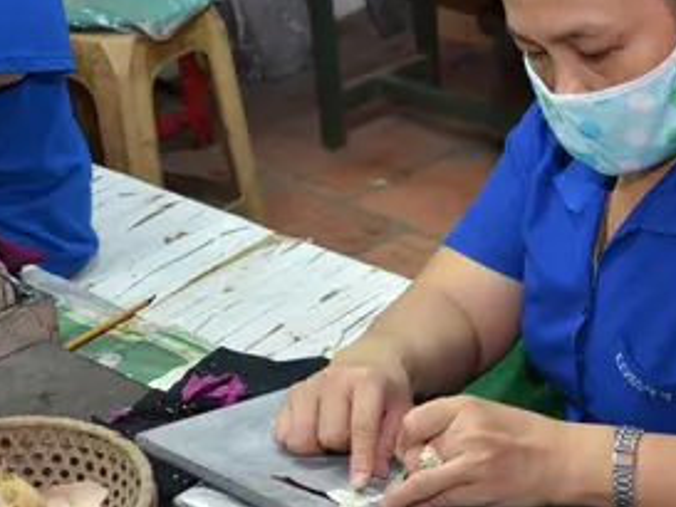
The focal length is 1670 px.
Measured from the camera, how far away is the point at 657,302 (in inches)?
60.1

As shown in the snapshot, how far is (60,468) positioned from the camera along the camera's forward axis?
4.82 ft

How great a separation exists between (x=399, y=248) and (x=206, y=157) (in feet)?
2.56

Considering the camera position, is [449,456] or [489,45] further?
[489,45]

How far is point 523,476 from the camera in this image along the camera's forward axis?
1401mm

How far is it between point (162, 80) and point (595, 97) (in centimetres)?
328

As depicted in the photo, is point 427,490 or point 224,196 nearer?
point 427,490

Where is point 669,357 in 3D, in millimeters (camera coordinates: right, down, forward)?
(306, 96, 1523)

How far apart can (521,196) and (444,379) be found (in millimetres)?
209

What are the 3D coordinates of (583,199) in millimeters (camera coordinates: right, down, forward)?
(240, -53, 1624)

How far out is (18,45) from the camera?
2.45m

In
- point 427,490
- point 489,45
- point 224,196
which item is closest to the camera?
point 427,490

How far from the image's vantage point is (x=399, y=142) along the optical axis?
470cm

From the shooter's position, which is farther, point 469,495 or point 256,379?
point 256,379

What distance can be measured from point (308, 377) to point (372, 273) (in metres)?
0.85

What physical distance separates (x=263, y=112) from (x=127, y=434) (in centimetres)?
341

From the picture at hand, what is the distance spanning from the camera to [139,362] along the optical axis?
2.11 meters

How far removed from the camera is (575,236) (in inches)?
64.0

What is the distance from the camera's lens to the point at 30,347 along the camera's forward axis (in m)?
1.84

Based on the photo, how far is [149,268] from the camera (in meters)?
2.66

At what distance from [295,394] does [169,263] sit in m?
1.16

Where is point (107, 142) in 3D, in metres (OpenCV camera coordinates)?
(-0.49, -0.24, 3.67)

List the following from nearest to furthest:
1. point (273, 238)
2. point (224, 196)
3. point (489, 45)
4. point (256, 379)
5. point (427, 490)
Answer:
point (427, 490) → point (256, 379) → point (273, 238) → point (224, 196) → point (489, 45)
